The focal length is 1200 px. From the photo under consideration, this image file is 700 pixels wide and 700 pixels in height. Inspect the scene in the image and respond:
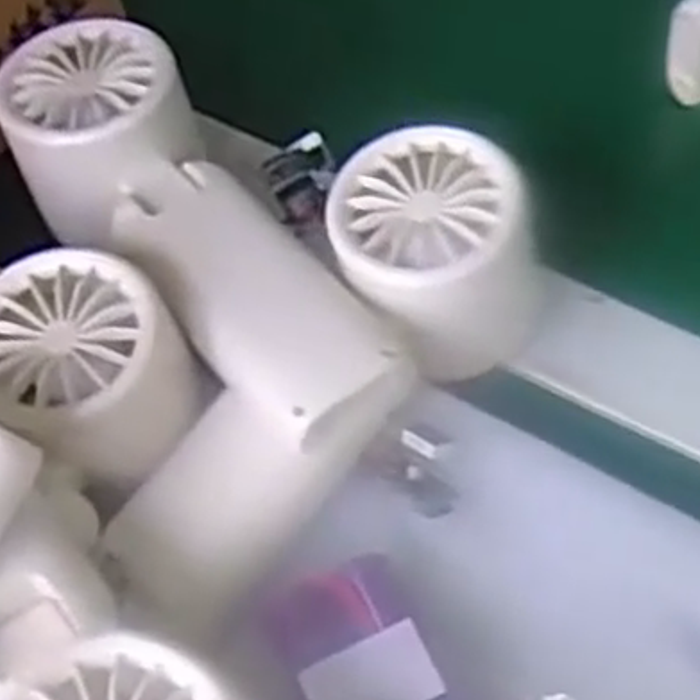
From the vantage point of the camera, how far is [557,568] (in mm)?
309

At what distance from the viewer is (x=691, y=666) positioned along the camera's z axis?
292 millimetres

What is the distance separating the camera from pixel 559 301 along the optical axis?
375mm

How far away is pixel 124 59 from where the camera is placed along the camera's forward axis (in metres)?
0.382

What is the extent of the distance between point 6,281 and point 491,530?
0.145m

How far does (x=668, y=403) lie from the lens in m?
0.355

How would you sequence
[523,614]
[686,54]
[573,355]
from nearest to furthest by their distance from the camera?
[523,614], [573,355], [686,54]

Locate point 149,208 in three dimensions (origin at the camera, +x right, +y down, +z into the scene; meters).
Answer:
(-0.058, -0.040, 0.360)

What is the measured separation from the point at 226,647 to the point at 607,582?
0.329 feet

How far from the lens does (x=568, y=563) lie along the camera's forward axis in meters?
0.311

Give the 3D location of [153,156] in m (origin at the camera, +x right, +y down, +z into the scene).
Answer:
(-0.059, -0.057, 0.374)

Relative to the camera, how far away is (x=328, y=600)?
0.976ft

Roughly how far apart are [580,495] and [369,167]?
4.35 inches

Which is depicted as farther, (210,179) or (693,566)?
(210,179)

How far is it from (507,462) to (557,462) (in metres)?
0.015

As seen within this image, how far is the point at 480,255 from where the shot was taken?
32.7 centimetres

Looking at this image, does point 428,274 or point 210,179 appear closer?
point 428,274

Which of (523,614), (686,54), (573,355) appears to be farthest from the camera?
(686,54)

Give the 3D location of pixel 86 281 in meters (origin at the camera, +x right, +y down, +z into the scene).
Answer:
(-0.069, -0.017, 0.327)

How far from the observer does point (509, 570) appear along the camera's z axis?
1.010 ft

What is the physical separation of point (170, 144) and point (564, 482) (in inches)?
6.25

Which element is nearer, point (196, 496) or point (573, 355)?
point (196, 496)

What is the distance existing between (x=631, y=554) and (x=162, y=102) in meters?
0.193
